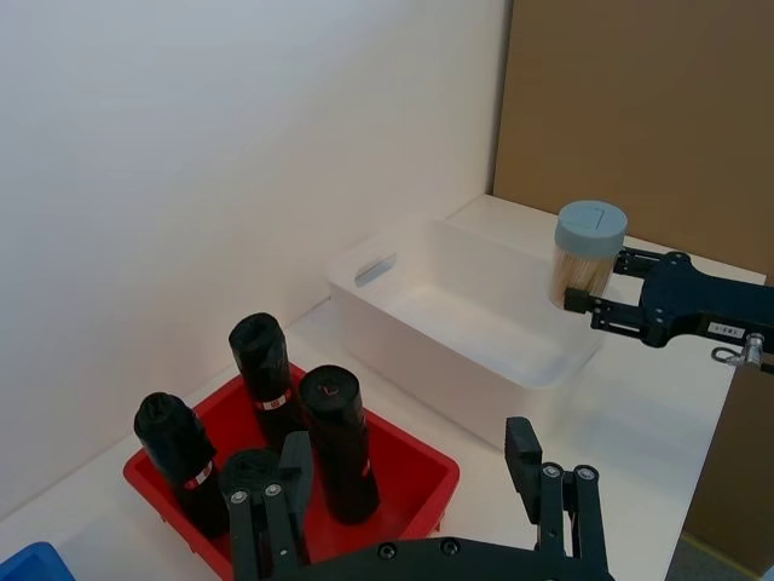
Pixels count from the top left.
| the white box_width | 217 millimetres |
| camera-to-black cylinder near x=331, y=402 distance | 341 millimetres |
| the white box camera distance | 674 millimetres |
